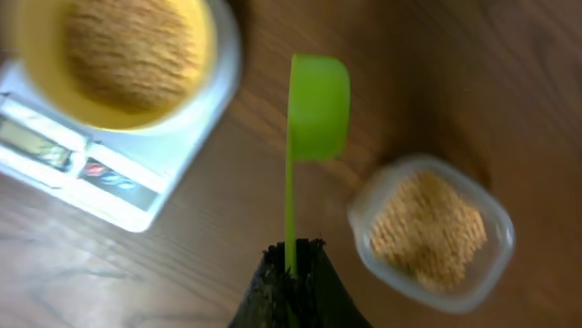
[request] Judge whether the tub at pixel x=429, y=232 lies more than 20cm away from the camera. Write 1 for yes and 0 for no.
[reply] 1
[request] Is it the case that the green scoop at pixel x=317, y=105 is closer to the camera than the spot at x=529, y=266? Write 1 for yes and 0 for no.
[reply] 1
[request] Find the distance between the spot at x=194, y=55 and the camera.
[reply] 24.7cm from the camera.
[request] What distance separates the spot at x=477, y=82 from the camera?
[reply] The spot at x=477, y=82 sits about 36.8cm away.
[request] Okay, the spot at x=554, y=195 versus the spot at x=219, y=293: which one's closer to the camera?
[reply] The nearer one is the spot at x=219, y=293.
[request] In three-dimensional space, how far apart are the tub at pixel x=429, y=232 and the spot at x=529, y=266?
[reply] Straight line: 22.7cm.
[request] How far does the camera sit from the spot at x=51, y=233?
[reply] 27.9cm, roughly.
